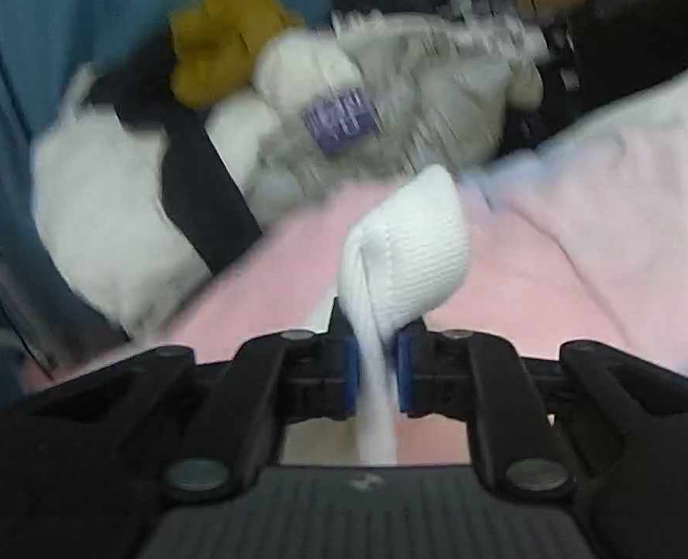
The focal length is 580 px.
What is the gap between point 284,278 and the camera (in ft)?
1.445

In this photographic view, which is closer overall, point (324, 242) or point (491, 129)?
point (324, 242)

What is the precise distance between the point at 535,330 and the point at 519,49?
0.891m

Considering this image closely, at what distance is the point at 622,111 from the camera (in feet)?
1.610

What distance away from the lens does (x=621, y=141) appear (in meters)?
0.447

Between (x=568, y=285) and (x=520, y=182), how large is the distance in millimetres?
123

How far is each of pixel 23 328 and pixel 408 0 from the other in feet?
3.836

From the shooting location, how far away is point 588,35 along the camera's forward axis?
807 mm

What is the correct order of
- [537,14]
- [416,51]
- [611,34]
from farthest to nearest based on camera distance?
1. [537,14]
2. [416,51]
3. [611,34]

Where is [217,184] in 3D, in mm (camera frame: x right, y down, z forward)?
(-200, -146, 891)

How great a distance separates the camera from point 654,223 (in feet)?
1.238

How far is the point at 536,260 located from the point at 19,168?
1273 millimetres

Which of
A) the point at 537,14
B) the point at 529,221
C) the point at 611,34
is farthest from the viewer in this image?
the point at 537,14

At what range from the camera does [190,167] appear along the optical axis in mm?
911

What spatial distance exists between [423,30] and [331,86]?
21.8cm

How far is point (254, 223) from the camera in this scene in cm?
90.4

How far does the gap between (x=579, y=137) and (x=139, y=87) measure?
0.876 metres

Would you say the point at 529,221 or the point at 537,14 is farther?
the point at 537,14

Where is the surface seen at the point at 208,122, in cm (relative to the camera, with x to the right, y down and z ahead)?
(-23.2, -26.2, 94.3)

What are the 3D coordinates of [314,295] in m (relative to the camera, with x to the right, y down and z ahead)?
(-0.020, 0.011, 0.408)

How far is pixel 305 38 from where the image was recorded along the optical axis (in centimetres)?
91.0

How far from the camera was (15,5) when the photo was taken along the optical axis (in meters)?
1.055

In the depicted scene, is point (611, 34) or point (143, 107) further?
point (143, 107)
